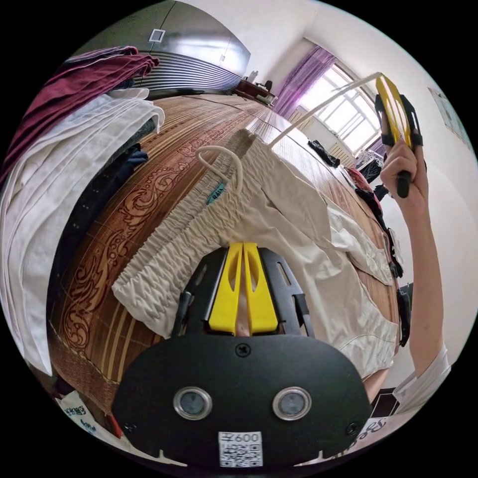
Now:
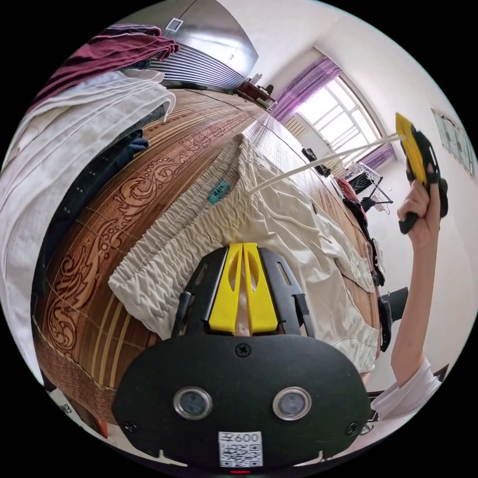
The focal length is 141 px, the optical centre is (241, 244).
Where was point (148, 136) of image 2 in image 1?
[147, 147]
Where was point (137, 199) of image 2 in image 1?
[140, 209]
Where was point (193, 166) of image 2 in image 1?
[192, 171]
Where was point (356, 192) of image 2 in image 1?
[369, 181]
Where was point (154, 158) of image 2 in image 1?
[154, 169]
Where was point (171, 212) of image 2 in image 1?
[169, 219]
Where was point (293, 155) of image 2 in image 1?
[298, 149]
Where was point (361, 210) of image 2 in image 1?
[375, 199]
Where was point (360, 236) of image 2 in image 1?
[375, 226]
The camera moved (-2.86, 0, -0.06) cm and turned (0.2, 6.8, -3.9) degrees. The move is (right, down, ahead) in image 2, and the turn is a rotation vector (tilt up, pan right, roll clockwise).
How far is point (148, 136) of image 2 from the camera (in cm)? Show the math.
Same point in image 1: (147, 147)
Lens distortion: too large to triangulate
Estimated depth ≈ 24.5 cm
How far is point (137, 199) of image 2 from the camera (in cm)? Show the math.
Same point in image 1: (140, 209)
Lens distortion: too large to triangulate
Estimated depth ≈ 18.6 cm
